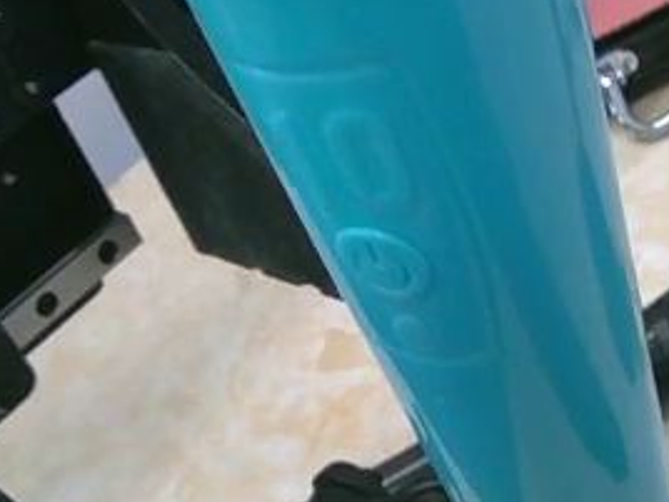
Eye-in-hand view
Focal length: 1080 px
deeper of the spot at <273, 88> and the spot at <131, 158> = spot at <131, 158>
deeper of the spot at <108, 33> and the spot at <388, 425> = spot at <388, 425>
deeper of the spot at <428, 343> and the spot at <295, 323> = spot at <295, 323>
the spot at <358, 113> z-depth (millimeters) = 107
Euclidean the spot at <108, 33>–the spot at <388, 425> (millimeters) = 289
